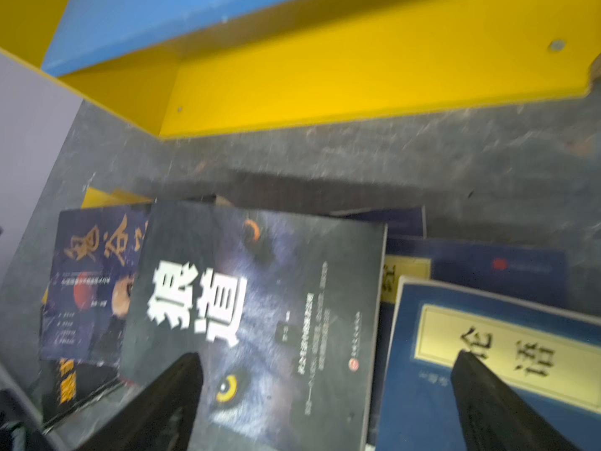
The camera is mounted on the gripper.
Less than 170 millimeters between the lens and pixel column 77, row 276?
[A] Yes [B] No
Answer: [B] No
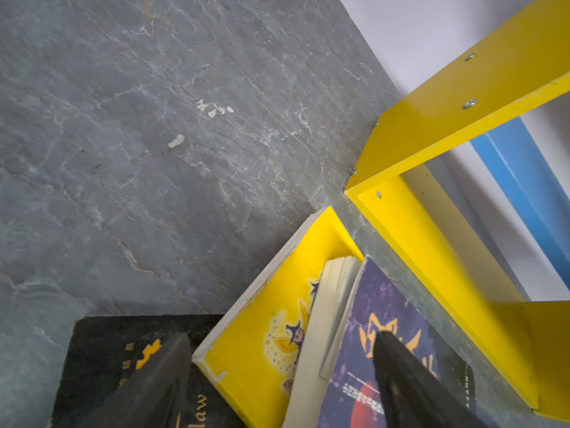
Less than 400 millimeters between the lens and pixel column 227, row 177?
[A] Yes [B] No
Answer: [A] Yes
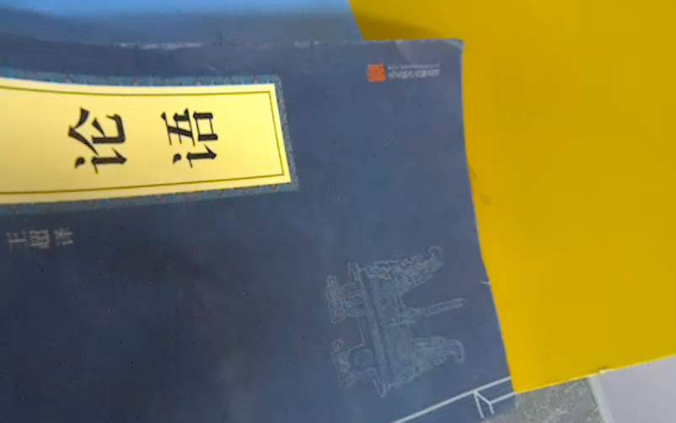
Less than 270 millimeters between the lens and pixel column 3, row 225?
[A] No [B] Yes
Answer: [B] Yes
